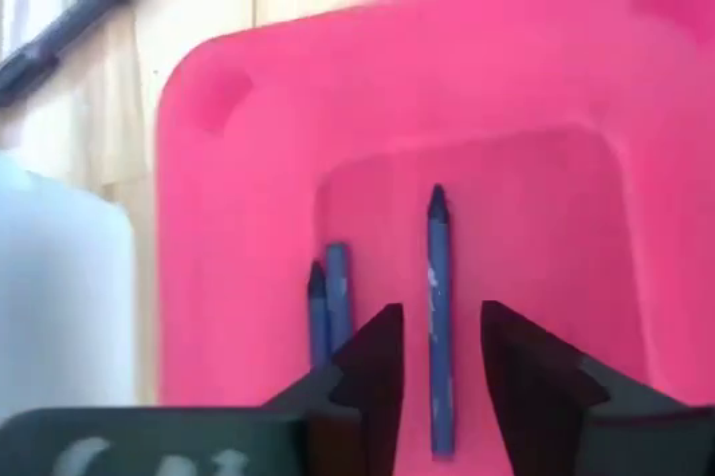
How far does the blue pen at (317, 288) sit to either side of the jaws? [centimeters]
=> Close to 3.9 centimetres to the left.
Compute the distance from the fingertips to the blue crayon at (439, 213). [centimeters]
=> I'd put it at 4.5 centimetres.
Ignoring left-right and up-down, how far ahead of the fingers along the tool axis is the blue pen at (317, 288)? [centimeters]
=> Roughly 3.9 centimetres.
